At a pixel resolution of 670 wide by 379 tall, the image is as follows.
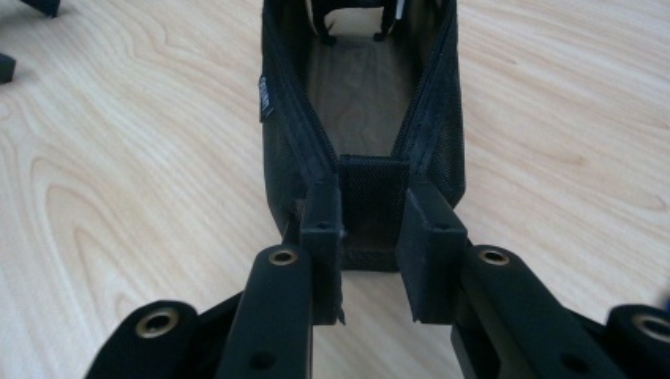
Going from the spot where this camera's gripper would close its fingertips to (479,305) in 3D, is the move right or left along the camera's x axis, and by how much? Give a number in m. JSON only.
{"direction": "right", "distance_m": 0.018}

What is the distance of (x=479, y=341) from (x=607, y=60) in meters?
0.276

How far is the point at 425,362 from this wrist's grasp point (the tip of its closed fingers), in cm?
7.3

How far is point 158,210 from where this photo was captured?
0.597 ft

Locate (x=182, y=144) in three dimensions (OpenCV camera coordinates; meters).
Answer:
(-0.093, -0.027, 0.210)

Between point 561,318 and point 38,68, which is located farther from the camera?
point 38,68

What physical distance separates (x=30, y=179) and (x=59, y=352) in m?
0.110

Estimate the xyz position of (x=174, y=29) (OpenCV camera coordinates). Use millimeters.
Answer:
(-135, -135, 288)

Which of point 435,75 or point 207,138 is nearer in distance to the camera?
point 435,75

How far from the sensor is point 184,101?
0.232 metres

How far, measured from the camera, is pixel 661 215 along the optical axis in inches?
6.81

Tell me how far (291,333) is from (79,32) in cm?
35.1

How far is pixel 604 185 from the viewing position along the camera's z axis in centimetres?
18.4

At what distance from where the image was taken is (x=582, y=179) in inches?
7.38

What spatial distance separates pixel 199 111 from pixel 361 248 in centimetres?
17.1

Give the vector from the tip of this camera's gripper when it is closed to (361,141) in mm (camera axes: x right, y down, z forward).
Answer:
(7, -35, 91)

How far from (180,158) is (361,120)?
11.0 cm

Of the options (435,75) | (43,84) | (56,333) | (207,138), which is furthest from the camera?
(43,84)

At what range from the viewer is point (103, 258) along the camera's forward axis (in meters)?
0.167

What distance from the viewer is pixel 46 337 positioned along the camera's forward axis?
0.479ft

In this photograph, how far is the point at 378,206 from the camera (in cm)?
9.5

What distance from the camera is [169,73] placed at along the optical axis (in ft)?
0.824

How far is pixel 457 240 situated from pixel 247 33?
0.873 feet

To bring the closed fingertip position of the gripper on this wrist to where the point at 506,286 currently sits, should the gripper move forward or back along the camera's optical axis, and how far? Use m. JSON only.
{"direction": "back", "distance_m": 0.049}

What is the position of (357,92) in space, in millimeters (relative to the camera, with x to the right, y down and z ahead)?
(16, -64, 228)

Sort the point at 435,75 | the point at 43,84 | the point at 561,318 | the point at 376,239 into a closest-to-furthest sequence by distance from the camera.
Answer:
the point at 561,318 < the point at 376,239 < the point at 435,75 < the point at 43,84

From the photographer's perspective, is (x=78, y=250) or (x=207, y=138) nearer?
(x=78, y=250)
